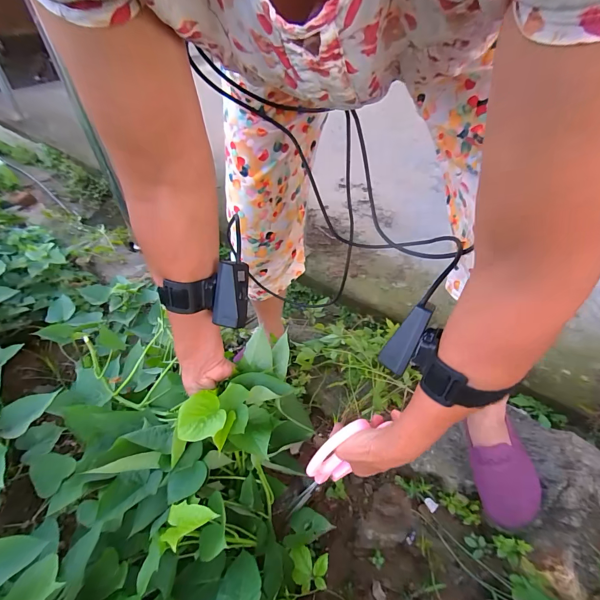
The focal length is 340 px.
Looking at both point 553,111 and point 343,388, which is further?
point 343,388

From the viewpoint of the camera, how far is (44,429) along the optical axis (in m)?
0.530

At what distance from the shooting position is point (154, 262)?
1.145 ft

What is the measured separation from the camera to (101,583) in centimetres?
36.0

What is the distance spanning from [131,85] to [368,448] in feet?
1.190

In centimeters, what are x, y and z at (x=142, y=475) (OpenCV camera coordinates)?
(-21.1, 24.0, 44.2)

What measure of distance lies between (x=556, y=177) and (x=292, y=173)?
378mm

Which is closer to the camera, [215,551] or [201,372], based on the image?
[215,551]

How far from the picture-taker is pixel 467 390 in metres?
0.264

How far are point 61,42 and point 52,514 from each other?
49.4cm

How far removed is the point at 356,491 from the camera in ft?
1.909

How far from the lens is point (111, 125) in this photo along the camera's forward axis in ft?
0.875

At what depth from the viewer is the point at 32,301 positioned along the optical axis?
39.41 inches

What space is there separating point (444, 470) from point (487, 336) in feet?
1.421

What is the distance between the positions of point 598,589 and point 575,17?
605 mm

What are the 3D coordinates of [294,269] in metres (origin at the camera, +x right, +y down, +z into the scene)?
(-0.010, -0.053, 0.668)

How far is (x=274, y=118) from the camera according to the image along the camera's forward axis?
1.509 feet

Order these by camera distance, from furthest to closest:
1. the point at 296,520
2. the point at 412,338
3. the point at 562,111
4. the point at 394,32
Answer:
the point at 296,520 > the point at 412,338 > the point at 394,32 > the point at 562,111

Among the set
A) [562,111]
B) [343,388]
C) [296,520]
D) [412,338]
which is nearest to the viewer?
[562,111]

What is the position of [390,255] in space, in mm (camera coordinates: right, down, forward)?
(533, -243, 2036)

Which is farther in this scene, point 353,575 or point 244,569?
point 353,575

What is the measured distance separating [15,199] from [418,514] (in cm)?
236.9

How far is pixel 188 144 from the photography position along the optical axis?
0.293 meters
